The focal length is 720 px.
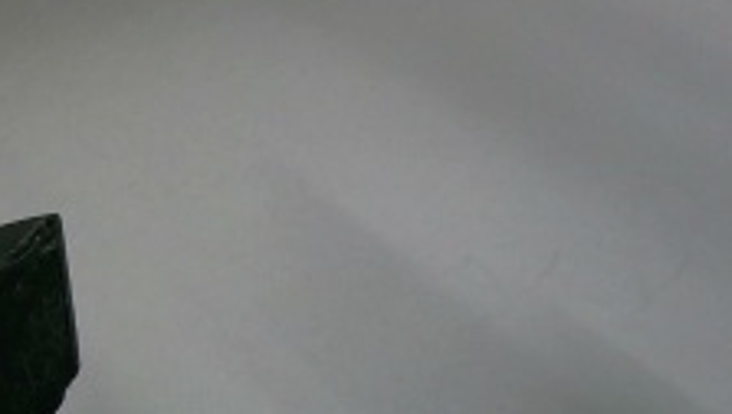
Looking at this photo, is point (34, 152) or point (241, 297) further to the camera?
point (34, 152)

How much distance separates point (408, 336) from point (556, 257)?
33 millimetres

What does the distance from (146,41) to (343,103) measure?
58mm

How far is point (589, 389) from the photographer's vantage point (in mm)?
130

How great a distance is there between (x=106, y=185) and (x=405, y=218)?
0.229ft

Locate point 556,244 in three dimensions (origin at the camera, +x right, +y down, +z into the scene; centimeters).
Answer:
(3.8, 0.8, 14.4)

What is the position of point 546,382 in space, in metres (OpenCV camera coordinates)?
(0.033, 0.032, 0.132)

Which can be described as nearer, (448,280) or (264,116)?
(448,280)

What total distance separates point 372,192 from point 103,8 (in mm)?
96

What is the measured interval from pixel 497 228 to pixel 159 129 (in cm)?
8.3

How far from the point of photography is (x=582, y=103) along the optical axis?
0.159 meters

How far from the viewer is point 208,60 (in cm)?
17.8

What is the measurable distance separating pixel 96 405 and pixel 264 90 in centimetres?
8.0

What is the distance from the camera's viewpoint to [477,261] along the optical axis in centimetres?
14.5

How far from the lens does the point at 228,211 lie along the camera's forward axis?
0.157m

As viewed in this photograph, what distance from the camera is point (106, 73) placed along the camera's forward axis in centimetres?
18.0

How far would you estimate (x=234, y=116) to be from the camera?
0.554ft

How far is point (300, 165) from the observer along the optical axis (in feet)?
0.525

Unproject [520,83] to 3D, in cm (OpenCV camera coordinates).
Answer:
(3.5, -2.8, 16.4)

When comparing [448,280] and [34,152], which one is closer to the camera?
[448,280]

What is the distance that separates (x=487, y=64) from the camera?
167mm
